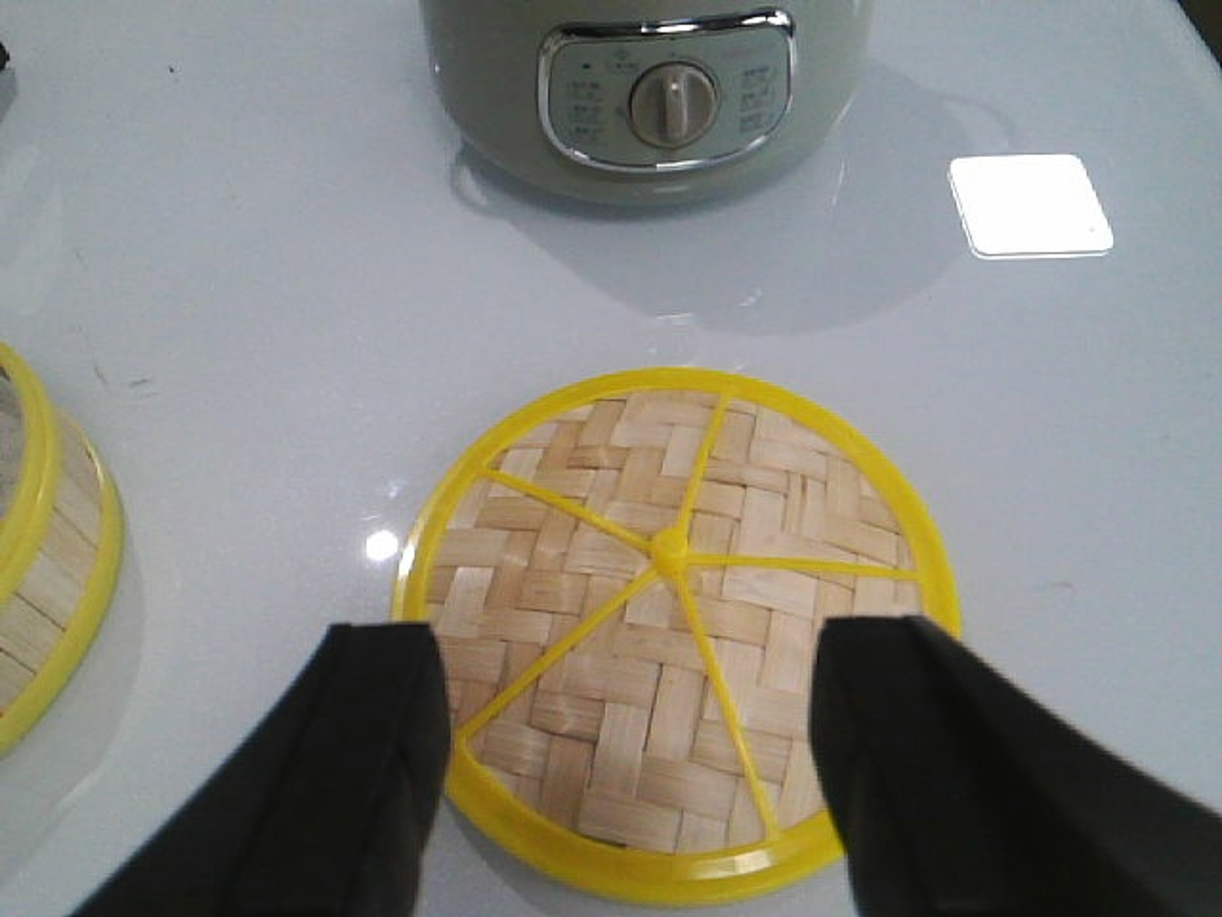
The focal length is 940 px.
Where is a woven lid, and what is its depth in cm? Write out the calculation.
Position in the image: (631, 564)
Endpoints: (535, 864), (784, 390)
Size in the image = sqrt((784 - 535)**2 + (864 - 390)**2) = 535 px
Actual size ~ 21.9 cm
Distance from the camera = focal length * actual size / size in the image = 940 * 21.9 / 535 = 38.5 cm
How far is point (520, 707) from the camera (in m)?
0.336
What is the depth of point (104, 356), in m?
0.474
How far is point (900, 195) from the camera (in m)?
0.525
